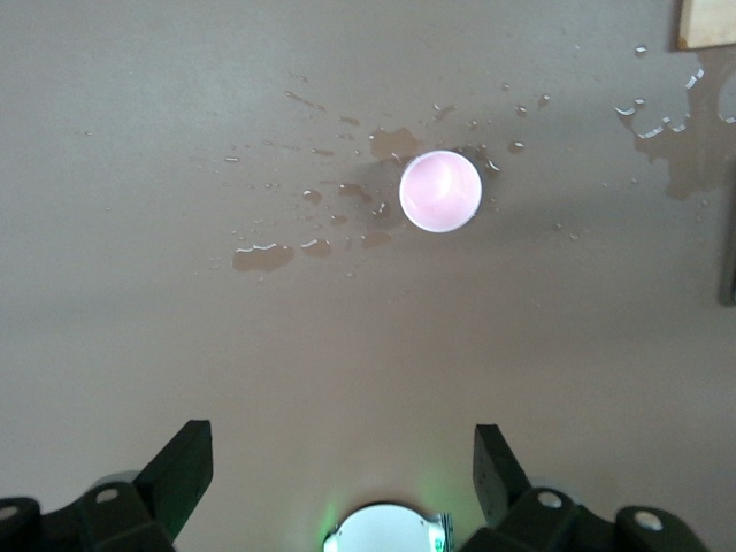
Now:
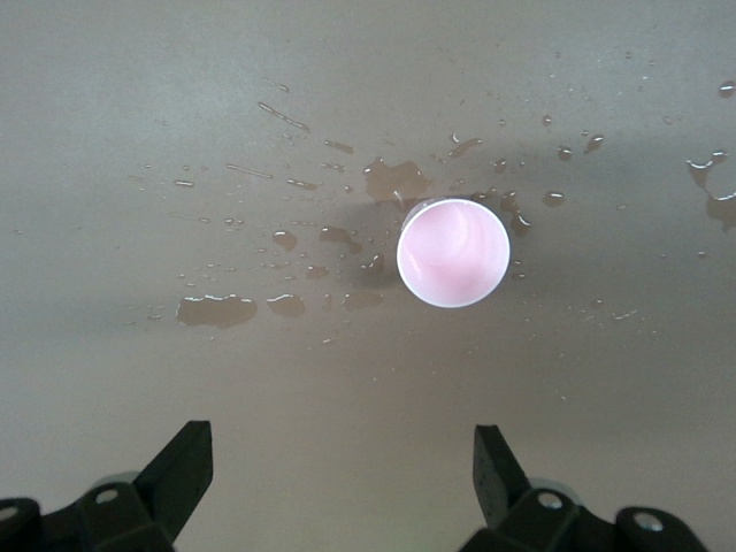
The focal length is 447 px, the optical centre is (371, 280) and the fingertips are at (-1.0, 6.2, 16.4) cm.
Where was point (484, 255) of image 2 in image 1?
[465, 194]
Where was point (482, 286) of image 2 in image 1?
[466, 217]
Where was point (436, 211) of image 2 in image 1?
[425, 162]
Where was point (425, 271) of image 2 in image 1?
[422, 210]
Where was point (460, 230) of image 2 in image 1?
[445, 176]
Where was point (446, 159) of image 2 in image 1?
[431, 123]
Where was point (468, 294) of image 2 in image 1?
[456, 225]
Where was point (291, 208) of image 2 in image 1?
[315, 171]
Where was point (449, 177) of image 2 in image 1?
[434, 137]
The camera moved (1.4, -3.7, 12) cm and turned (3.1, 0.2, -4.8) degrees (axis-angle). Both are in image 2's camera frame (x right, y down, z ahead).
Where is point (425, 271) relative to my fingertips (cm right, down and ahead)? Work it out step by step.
Same point in image 1: (422, 210)
Lens distortion: small
With the camera's turn undone = (422, 210) rotated by (-3.1, -0.2, 4.8) degrees = (425, 239)
Disparity in y = 239 - 271 = -32 px
Pixels from centre = 239 - 280 = -41 px
Depth = (focal length × move down - pixels from centre × move ahead) / disparity = (447 × (-3.7) - (-41) × 12) / (-32) = (-1653.9 - (-492)) / (-32) = -1161.9 / (-32) = 36.3 cm
Right of the camera = (x - centre x) × depth / focal length = (425 - 371) × 36.3 / 447 = 4.4 cm
Down from the camera = (y - centre y) × depth / focal length = (271 - 280) × 36.3 / 447 = -0.7 cm
Offset = (right, down, depth) - fingertips = (4.4, -0.7, 36.3) - (-1.0, 6.2, 16.4) = (5.4, -6.9, 19.9) cm
Between the fingers? no
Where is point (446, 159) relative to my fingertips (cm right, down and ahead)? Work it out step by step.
Same point in image 1: (431, 123)
Lens distortion: small
With the camera's turn undone = (431, 123) rotated by (-3.1, -0.2, 4.8) degrees = (440, 155)
Disparity in x = 440 - 446 = -6 px, too small to triangulate
Estimated depth ≈ 36.7 cm
Right of the camera = (x - centre x) × depth / focal length = (446 - 371) × 36.7 / 447 = 6.2 cm
Down from the camera = (y - centre y) × depth / focal length = (159 - 280) × 36.7 / 447 = -9.9 cm
Offset = (right, down, depth) - fingertips = (6.2, -9.9, 36.7) - (-1.0, 6.2, 16.4) = (7.2, -16.1, 20.3) cm
Between the fingers? no
